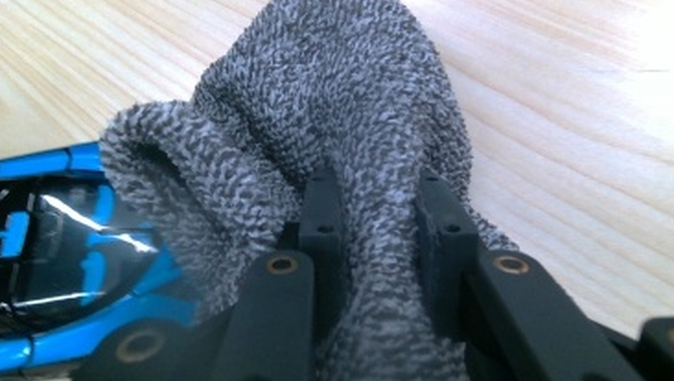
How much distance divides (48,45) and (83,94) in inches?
1.51

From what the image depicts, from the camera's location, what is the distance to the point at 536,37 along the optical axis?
0.151 metres

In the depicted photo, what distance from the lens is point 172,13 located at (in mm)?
175

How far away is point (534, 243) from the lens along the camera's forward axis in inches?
4.77

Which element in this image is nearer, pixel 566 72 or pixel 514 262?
pixel 514 262

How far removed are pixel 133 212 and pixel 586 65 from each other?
15.8 centimetres

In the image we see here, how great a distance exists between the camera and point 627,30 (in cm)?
14.8

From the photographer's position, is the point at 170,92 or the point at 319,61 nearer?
the point at 319,61

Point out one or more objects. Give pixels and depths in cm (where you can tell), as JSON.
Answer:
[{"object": "grey cloth", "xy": [334, 124]}, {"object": "toy car", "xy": [41, 234], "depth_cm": 10.3}]

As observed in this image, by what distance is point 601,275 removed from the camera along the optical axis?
0.116m

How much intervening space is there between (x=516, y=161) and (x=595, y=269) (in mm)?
40

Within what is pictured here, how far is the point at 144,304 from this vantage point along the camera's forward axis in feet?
0.332

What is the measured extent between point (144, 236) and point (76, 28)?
5.29 inches

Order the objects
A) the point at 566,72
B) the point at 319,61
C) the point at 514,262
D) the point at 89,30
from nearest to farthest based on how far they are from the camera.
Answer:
the point at 514,262, the point at 319,61, the point at 566,72, the point at 89,30

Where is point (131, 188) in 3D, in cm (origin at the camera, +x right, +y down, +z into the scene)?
(-4.7, 0.0, 9.0)

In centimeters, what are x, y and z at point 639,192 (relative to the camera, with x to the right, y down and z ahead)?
(9.5, 0.1, 12.4)

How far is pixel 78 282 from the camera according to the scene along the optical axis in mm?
103

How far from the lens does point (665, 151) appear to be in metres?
0.128
